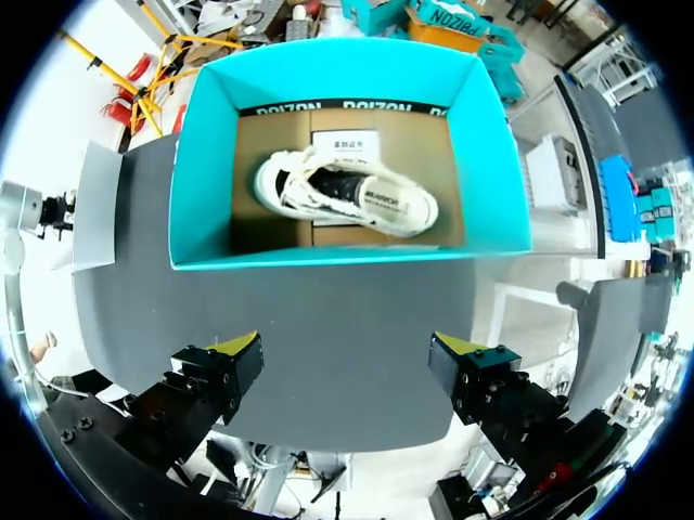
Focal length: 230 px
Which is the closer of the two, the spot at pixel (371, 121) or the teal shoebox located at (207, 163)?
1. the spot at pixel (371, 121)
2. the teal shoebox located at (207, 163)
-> 2
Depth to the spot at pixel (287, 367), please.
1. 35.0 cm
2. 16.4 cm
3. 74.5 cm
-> 1
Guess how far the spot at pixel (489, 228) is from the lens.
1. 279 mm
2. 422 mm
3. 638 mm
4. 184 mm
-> 1
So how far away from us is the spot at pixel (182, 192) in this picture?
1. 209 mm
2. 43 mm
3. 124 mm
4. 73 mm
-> 1
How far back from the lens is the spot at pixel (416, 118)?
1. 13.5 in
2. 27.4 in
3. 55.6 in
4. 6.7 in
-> 1
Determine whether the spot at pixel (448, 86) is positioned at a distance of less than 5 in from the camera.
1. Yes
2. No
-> 2
